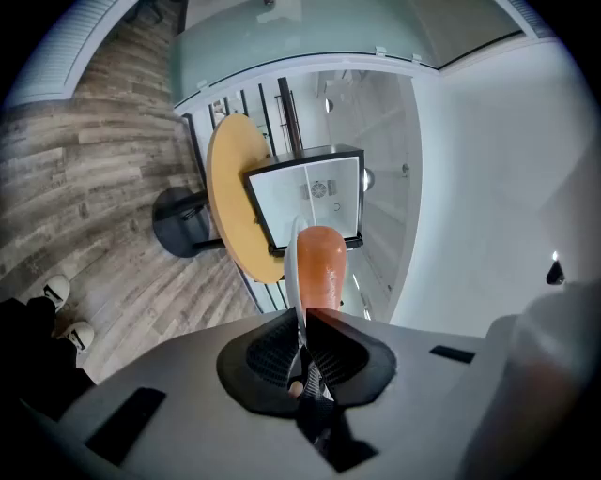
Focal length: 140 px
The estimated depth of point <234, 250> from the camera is 0.44m.
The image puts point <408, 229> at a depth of 1.53m.
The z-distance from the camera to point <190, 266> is 0.94m.
